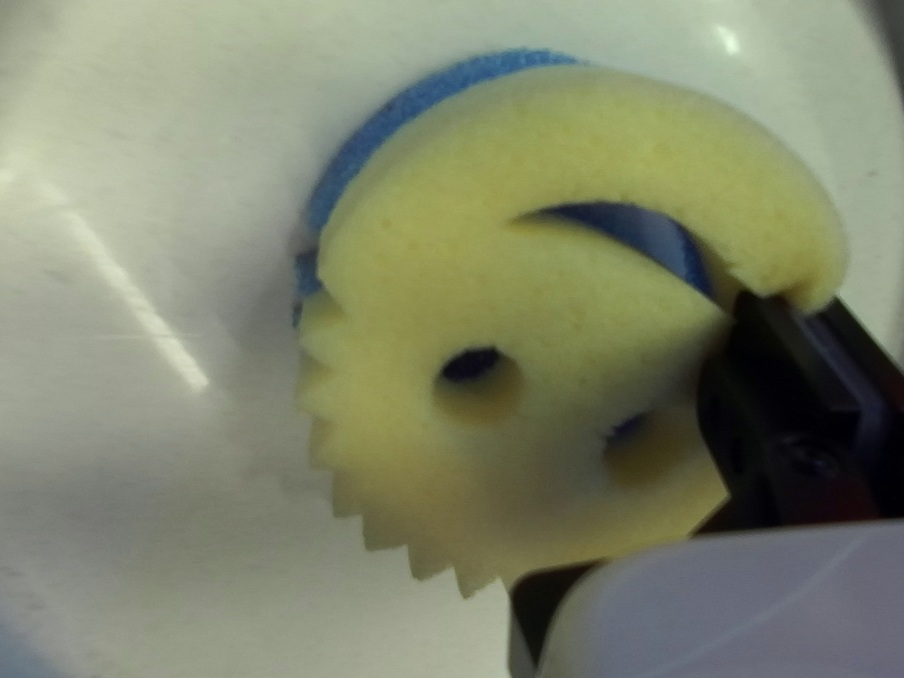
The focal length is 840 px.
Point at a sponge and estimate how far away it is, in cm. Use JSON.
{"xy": [573, 295], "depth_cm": 13.9}
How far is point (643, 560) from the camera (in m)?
0.078
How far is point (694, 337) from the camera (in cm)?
14.5
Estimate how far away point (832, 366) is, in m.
0.126
